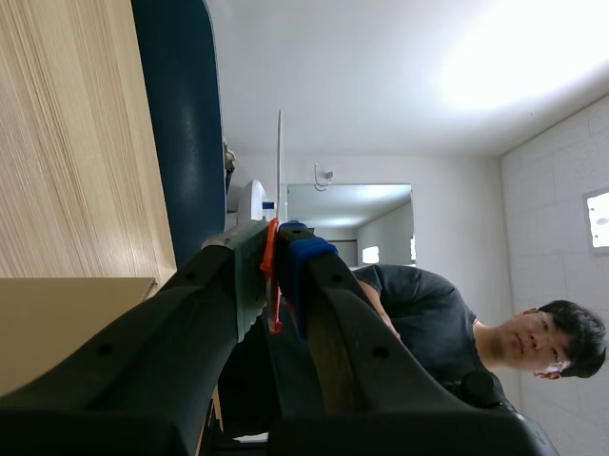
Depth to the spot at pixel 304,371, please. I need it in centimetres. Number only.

100.9

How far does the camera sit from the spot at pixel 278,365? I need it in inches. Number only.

40.0

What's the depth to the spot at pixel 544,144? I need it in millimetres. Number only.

2262

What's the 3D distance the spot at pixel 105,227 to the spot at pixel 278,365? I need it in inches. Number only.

30.2

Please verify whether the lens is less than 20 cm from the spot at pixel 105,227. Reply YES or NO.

NO

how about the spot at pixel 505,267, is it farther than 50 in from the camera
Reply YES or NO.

YES

